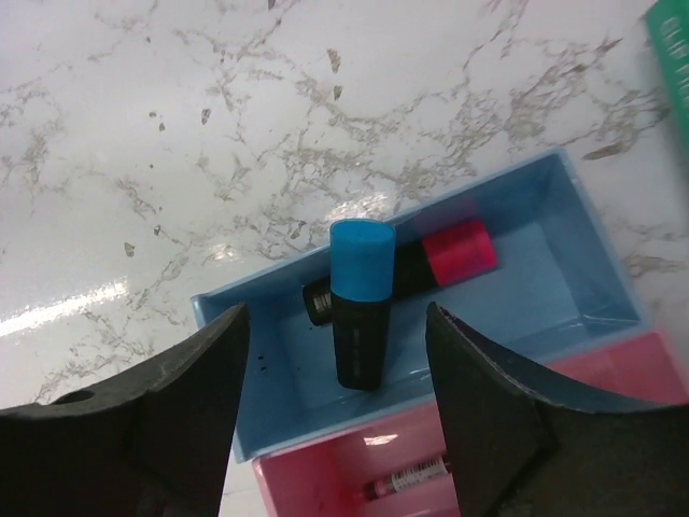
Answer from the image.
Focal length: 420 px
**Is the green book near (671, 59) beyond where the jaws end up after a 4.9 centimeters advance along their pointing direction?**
Yes.

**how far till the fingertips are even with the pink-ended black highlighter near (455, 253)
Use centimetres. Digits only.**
6.1

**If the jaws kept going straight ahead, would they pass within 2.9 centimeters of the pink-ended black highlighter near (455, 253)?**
No.

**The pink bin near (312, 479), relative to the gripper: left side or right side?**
left

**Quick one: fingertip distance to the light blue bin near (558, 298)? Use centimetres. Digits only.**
13.5

